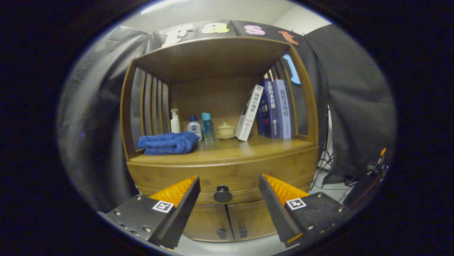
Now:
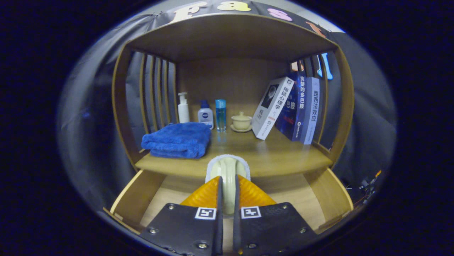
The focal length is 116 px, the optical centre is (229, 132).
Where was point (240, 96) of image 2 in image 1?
[223, 110]
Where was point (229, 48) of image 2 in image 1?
[209, 70]
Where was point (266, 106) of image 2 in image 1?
[244, 113]
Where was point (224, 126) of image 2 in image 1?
[211, 136]
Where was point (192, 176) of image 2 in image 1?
[178, 166]
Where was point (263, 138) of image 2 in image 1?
[245, 139]
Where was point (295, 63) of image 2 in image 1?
[266, 74]
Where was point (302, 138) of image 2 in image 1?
[280, 133]
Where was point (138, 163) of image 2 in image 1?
[133, 158]
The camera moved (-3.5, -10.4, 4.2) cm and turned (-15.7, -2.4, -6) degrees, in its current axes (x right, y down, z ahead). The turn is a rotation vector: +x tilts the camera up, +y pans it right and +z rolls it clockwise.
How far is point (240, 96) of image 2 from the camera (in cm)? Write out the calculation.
Match in image 1: (223, 110)
Lens distortion: too large to triangulate
Depth ≈ 49.5 cm
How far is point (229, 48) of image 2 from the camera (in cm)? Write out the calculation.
Match in image 1: (209, 70)
Lens distortion: too large to triangulate
Depth ≈ 31.1 cm
